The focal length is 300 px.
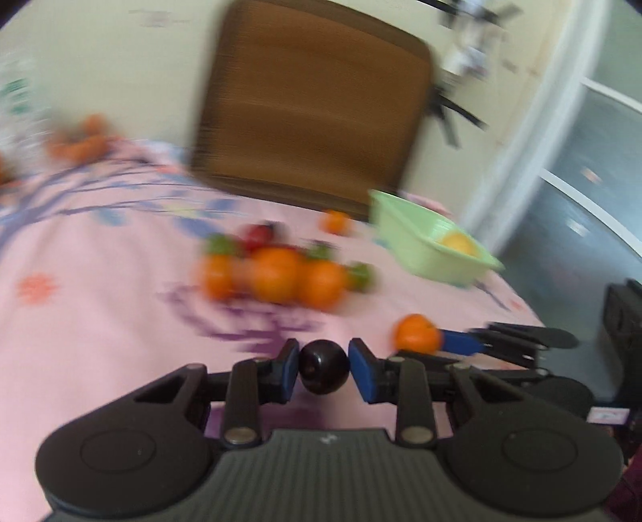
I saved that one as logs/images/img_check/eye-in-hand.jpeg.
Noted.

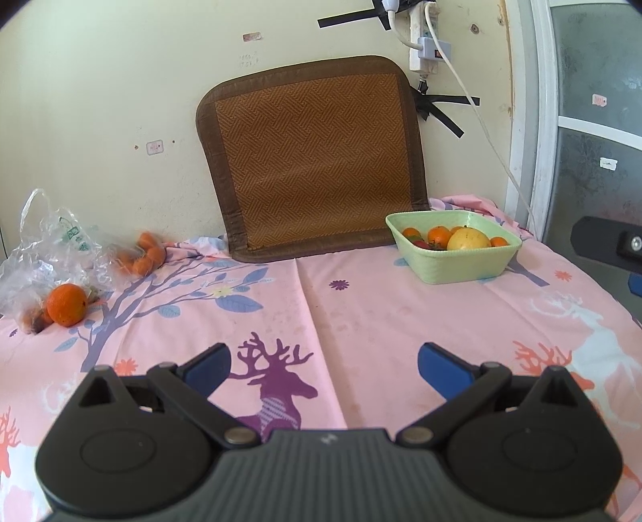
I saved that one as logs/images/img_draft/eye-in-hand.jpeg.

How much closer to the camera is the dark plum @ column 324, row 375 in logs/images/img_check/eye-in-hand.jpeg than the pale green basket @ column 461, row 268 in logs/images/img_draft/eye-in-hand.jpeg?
9.0in.

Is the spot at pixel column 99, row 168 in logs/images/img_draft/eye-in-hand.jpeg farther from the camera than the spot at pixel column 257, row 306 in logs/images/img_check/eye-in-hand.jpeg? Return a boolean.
True

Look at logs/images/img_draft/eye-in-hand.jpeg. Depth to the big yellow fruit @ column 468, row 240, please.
About 14.1in.

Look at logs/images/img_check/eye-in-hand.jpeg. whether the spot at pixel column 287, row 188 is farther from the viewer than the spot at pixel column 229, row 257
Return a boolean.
True

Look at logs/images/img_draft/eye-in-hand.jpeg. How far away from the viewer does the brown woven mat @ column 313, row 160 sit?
About 19.9in.

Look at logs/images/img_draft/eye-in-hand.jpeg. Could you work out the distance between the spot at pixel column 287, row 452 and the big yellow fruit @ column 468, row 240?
About 14.6in.

